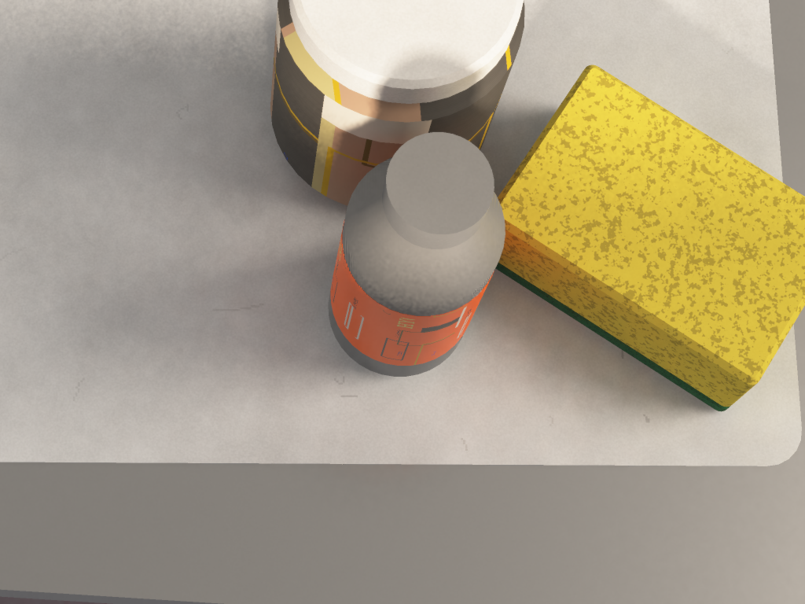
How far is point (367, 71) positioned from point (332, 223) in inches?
4.22

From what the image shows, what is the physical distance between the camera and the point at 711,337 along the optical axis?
23.15 inches

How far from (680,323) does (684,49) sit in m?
0.122

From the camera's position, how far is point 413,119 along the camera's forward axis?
0.549m

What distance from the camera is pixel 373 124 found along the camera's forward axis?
55.4 cm

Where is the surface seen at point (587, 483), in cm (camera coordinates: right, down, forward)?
(6.2, 6.0, 61.3)

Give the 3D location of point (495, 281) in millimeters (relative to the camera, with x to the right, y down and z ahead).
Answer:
(32, -7, 629)

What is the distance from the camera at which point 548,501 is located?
24.00 inches

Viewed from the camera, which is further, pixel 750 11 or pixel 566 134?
pixel 750 11

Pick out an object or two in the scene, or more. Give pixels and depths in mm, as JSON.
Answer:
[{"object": "bottle", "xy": [416, 255], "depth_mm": 519}]

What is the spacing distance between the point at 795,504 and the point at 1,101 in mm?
302

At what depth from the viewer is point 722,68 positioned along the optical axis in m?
0.660

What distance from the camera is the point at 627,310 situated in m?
0.592

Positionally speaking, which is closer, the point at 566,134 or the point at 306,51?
the point at 306,51

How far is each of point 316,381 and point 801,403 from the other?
0.544ft

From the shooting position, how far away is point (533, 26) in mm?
658

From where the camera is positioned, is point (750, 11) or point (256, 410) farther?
point (750, 11)

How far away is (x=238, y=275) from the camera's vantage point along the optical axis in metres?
0.621
